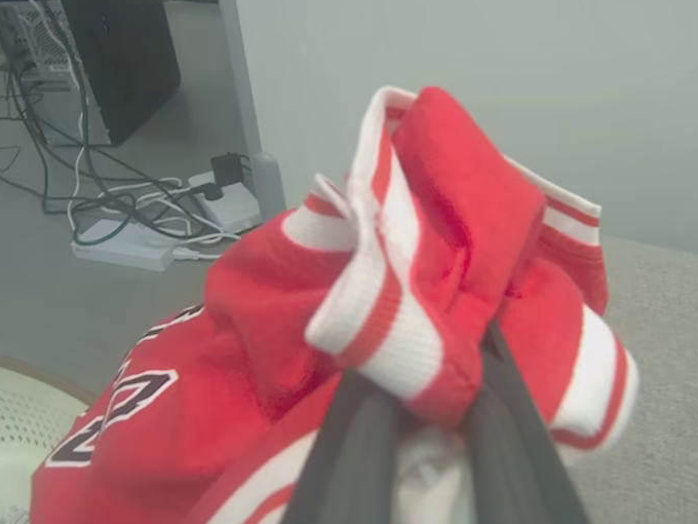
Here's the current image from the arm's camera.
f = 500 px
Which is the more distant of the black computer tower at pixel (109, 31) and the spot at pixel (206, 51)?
The spot at pixel (206, 51)
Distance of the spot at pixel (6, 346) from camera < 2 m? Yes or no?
Yes
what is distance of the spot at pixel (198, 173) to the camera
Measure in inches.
52.7 in
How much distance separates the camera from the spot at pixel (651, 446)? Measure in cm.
21.0 cm
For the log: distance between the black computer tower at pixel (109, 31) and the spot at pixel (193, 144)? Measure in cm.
34.8 cm
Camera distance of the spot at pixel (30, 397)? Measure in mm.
630 mm
